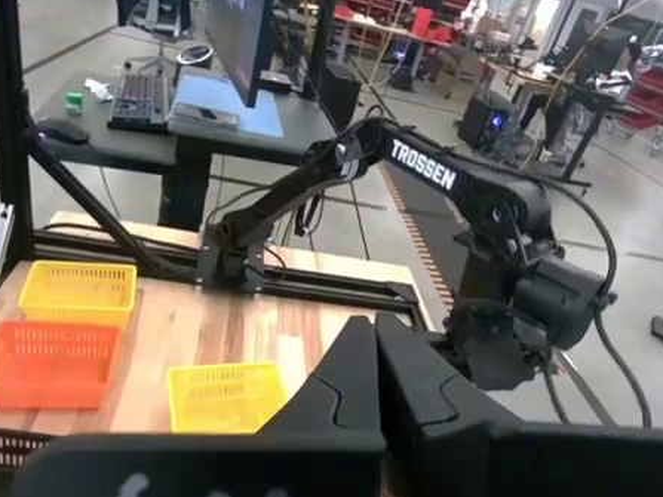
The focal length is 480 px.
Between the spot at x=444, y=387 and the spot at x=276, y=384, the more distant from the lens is the spot at x=276, y=384.
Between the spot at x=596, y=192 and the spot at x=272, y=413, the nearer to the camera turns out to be the spot at x=272, y=413.
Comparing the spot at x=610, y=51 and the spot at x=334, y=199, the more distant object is the spot at x=610, y=51.
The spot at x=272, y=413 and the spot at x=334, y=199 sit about 3.0 m from each other.
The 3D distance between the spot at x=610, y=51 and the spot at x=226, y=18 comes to 4.8 m.
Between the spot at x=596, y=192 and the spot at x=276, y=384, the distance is 5.5 m.
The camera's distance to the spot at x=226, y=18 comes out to 1.3 m.
